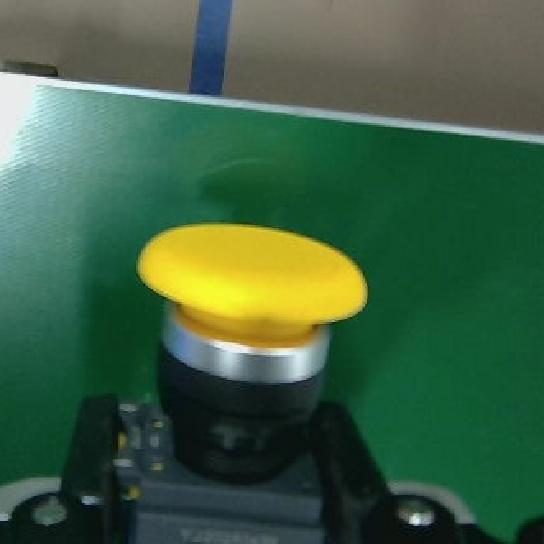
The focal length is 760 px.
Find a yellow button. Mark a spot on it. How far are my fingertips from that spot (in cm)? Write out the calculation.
Where the fingertips would meet: at (224, 444), depth: about 16.0 cm
Yellow button: at (247, 283), depth: about 13.4 cm
Ahead = object depth - fingertip depth = 13.4 - 16.0 = -2.6 cm
Right of the fingertips: about 0.2 cm
Down from the fingertips: about -3.8 cm
Total distance = sqrt(ahead^2 + right^2 + down^2) = sqrt((-2.6)^2 + 0.2^2 + (-3.8)^2) = 4.6 cm
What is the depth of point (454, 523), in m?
0.110
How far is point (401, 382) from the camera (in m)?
0.179
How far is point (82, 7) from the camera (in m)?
0.234
